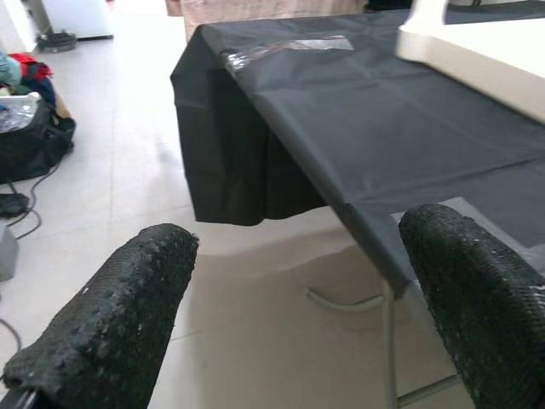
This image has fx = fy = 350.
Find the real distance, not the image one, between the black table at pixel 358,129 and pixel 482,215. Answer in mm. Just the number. 124
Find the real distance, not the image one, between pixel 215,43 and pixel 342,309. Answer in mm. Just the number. 695
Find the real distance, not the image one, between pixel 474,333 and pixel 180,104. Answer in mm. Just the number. 724
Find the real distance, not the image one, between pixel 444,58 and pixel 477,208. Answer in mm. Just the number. 269
